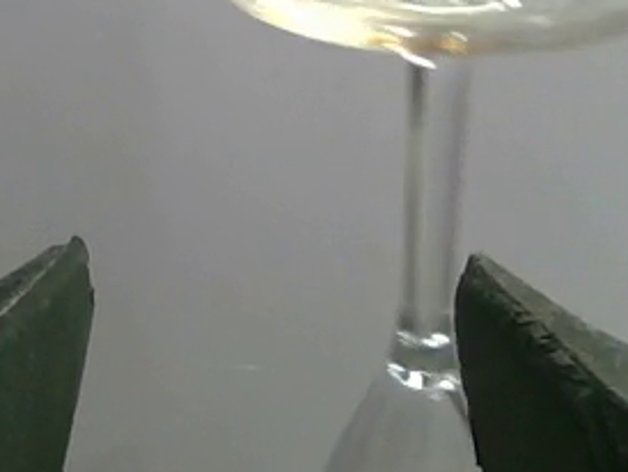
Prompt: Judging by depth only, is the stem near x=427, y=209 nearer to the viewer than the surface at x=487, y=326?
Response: no

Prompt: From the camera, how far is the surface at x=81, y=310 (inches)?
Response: That's 5.7 in.

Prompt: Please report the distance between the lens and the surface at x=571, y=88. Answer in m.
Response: I'd say 0.699 m.

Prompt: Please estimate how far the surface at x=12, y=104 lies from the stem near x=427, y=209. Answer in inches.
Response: Around 12.9 in, point to point.

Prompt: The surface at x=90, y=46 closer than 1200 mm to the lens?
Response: yes

